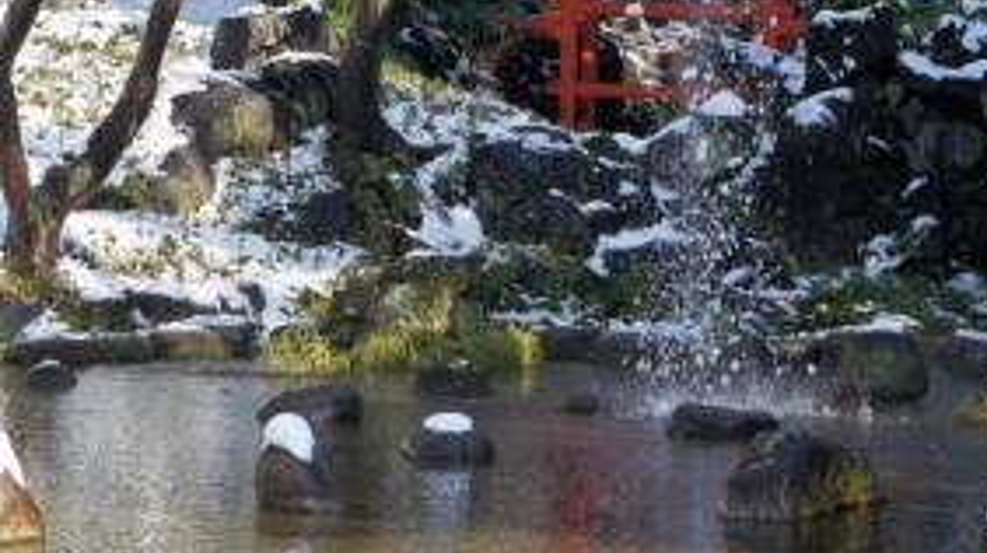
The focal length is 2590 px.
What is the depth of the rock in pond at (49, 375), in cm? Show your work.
Edges: (26, 376), (77, 376)
Real size ≈ 31.6 cm
Size in the image = 77 − 26 = 51 px
Depth = focal length × real size ÷ size in the image = 2590 × 31.6 ÷ 51 = 1604.8 cm
